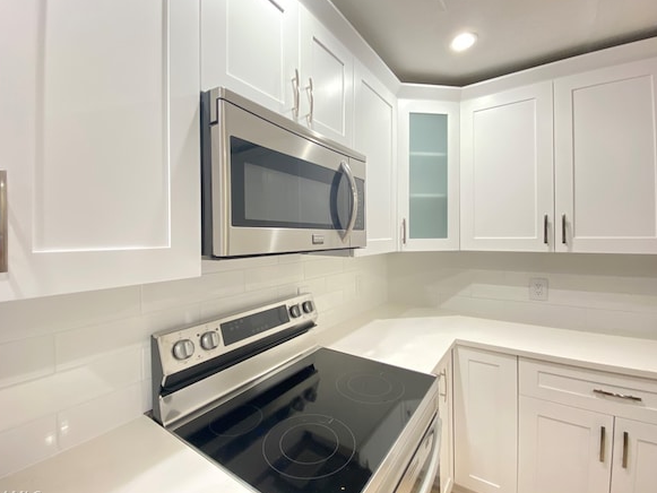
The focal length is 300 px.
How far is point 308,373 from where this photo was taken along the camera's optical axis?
118 cm

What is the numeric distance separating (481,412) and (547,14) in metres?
1.84

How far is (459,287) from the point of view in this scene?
215cm

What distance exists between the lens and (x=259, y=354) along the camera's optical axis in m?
1.11

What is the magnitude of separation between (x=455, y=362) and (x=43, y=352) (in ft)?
5.36

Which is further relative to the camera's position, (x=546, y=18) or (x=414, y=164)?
(x=414, y=164)

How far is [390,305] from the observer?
7.52 feet

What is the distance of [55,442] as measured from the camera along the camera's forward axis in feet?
2.27

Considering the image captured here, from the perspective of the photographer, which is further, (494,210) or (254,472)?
(494,210)

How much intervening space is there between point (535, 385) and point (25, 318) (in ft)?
6.08

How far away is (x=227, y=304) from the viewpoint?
3.56 feet

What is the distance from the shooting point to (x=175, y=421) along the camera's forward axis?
0.84 metres

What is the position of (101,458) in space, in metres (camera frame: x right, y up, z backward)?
(-0.53, -0.49, -0.70)

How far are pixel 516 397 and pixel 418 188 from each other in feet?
3.86

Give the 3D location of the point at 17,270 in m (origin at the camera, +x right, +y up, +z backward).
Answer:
(-0.43, -0.03, -0.40)

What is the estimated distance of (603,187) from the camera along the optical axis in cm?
153

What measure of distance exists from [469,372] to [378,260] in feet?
2.93

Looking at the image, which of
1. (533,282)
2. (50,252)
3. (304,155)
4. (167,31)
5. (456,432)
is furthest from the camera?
(533,282)

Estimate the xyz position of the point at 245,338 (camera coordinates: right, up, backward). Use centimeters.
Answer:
(-29, -32, -105)

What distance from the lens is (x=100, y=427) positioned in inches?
30.0

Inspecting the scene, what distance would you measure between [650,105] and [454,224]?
3.20ft

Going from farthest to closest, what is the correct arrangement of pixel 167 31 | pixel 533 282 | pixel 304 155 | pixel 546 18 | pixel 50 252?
1. pixel 533 282
2. pixel 546 18
3. pixel 304 155
4. pixel 167 31
5. pixel 50 252
